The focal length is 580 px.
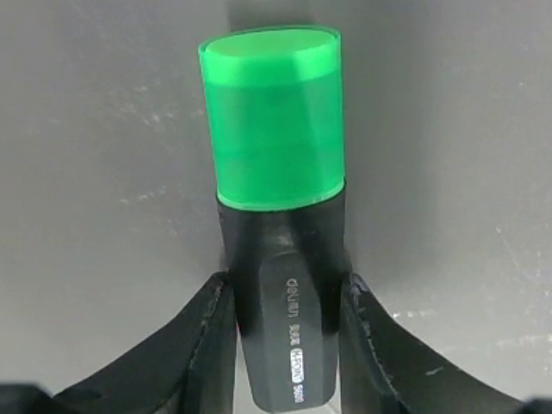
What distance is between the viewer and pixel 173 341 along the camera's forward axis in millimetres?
98

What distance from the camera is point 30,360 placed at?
0.171 m

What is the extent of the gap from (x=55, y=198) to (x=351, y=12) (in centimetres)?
8.1

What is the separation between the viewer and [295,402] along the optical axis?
149 millimetres

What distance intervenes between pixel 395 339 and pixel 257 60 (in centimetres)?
5.3

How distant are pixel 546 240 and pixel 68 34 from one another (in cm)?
12.0

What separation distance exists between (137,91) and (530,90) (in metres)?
0.083

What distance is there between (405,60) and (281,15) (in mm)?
27

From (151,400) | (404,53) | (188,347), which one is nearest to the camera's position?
(151,400)

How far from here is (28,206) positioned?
140 mm

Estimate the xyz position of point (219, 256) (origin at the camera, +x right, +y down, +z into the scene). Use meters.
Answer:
(-0.014, 0.013, 0.147)

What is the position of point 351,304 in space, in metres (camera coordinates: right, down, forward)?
(0.015, 0.020, 0.117)

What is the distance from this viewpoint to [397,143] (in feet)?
0.417

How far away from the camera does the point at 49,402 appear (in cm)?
4.1

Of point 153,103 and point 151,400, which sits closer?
point 151,400

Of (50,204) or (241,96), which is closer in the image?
(241,96)

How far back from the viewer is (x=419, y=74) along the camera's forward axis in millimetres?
118

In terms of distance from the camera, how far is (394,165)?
130 millimetres

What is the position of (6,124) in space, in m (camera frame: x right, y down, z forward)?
(-0.060, -0.018, 0.128)

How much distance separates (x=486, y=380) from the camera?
0.170 m

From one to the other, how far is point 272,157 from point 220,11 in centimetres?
3.1

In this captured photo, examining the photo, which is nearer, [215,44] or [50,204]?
[215,44]

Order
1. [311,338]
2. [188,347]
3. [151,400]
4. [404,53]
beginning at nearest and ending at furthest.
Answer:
[151,400], [188,347], [404,53], [311,338]
